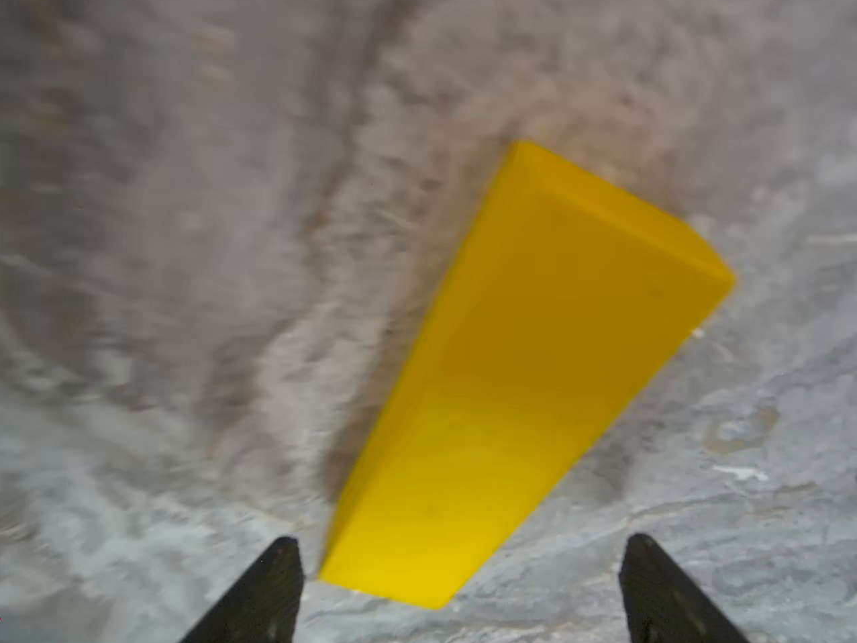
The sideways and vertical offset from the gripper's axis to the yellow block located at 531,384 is 0.9 cm to the right and 4.9 cm up.
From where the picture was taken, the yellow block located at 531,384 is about 6.6 cm away.
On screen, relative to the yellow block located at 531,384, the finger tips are lower.
